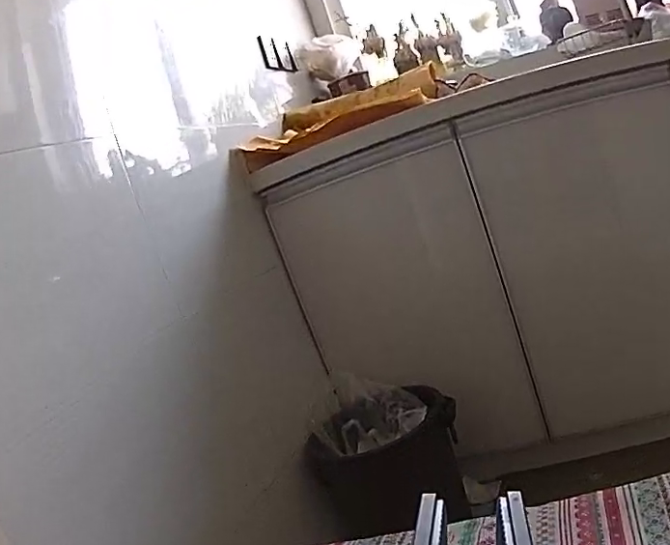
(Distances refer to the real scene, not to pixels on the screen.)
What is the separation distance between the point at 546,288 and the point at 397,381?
1.152ft

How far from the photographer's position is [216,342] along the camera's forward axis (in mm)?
921

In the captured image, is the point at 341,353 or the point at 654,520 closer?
the point at 654,520

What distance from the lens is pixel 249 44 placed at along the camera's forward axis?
52.29 inches

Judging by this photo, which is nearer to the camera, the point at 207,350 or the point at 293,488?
the point at 207,350

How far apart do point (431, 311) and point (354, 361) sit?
0.638 feet

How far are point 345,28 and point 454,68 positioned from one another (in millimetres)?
373

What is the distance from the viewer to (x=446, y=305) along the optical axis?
1.10m

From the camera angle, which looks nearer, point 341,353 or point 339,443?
point 339,443

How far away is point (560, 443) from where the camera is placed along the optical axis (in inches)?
42.96

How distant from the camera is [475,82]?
44.38 inches

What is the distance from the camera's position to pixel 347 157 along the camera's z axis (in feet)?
3.58

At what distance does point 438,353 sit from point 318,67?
2.980 feet

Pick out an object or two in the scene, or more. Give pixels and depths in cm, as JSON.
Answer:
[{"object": "white cabinets", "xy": [598, 271], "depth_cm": 98.7}, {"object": "dark waste bin", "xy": [385, 449], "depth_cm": 92.0}]

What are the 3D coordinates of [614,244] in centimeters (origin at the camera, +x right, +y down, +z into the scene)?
(48.4, -5.9, 96.7)

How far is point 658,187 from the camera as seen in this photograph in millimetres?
916

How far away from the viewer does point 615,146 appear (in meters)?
0.93

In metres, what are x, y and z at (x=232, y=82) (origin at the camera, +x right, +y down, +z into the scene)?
(-0.228, -0.400, 1.208)
